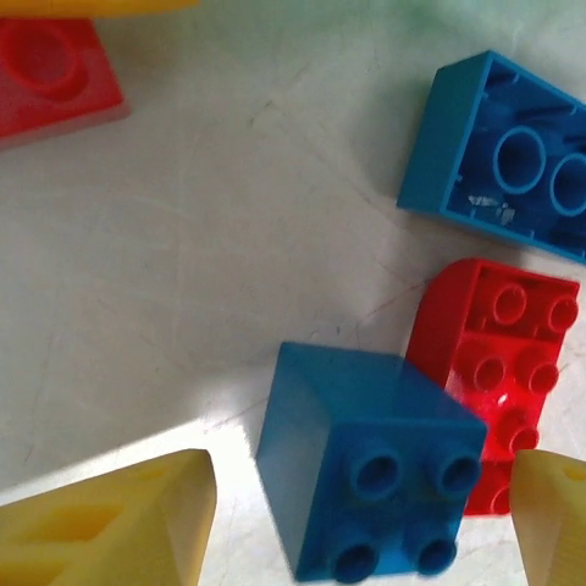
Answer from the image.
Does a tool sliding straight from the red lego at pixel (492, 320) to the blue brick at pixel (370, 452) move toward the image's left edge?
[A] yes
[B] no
A
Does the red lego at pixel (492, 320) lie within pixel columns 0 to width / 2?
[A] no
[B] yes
A
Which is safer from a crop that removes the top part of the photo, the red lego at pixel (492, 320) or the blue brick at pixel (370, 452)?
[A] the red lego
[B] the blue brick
B
